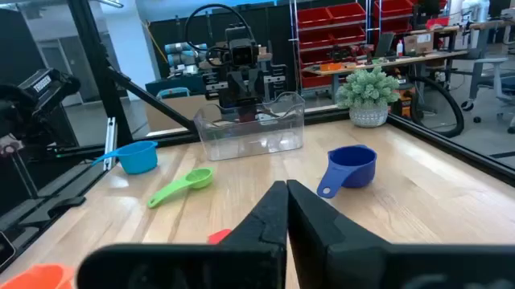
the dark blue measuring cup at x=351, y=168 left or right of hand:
Right
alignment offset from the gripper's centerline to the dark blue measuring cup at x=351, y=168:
Right 12.5 centimetres / down 11.0 centimetres
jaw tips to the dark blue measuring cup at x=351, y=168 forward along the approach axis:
25.6 centimetres
